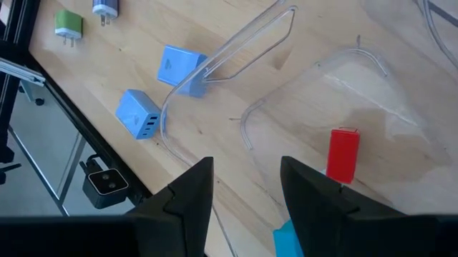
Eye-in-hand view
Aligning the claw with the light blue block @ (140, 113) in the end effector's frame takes 124 mm left and 34 mm down.
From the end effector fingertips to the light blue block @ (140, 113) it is 232 mm.
